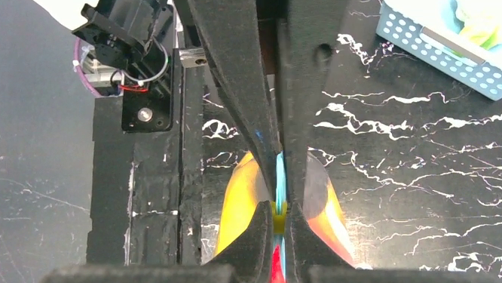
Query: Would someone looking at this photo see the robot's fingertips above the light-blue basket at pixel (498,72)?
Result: nope
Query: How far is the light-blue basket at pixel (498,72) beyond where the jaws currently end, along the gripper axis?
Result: 10 in
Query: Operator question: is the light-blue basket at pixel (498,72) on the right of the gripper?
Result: yep
